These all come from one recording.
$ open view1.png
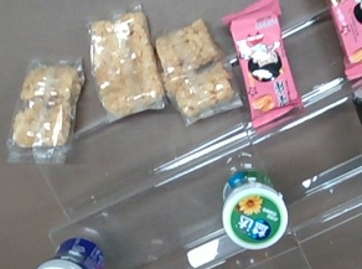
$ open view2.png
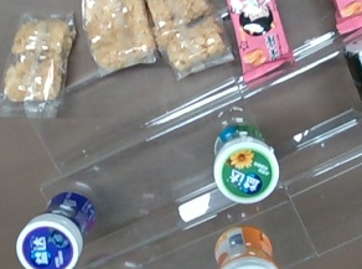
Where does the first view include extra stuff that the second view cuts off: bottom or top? Top
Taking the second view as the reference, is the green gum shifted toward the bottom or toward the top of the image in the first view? Toward the bottom
